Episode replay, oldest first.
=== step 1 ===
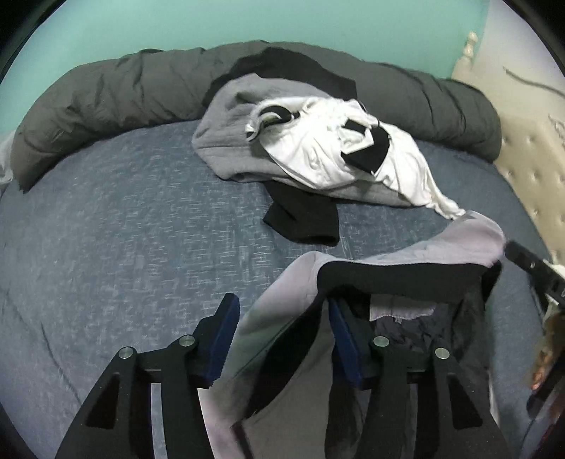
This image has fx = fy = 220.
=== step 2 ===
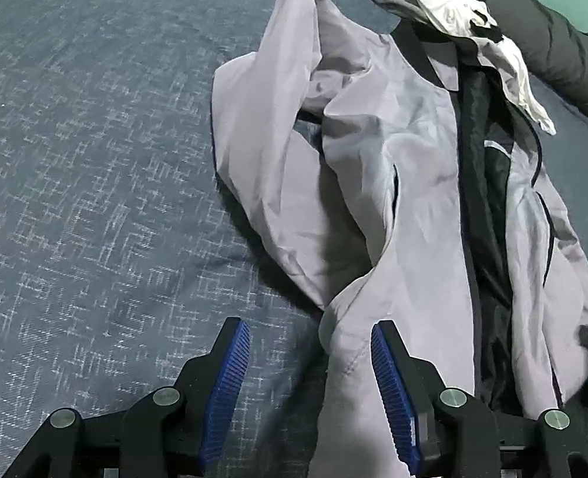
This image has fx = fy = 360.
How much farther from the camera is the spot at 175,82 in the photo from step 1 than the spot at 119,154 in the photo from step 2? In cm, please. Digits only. 8.4
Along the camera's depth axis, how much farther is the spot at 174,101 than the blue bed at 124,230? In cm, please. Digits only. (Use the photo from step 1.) 10.1
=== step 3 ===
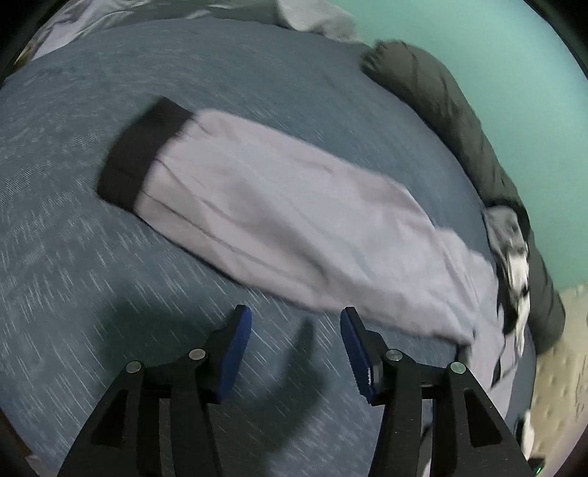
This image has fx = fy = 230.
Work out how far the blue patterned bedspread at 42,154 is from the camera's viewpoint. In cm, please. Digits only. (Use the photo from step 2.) 20.9
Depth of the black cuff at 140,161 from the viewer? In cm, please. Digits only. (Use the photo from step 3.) 11.8
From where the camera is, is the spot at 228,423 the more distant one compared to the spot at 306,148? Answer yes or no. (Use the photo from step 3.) no
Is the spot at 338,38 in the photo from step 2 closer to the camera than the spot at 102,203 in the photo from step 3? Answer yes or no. no
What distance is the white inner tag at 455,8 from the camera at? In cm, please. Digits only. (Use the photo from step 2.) 52.0
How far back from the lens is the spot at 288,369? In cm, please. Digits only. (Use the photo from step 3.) 12.1
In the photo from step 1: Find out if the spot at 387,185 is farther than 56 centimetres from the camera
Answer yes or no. no
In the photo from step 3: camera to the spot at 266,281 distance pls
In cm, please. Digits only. 13.5
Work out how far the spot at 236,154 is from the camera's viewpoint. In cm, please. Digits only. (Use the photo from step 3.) 15.5
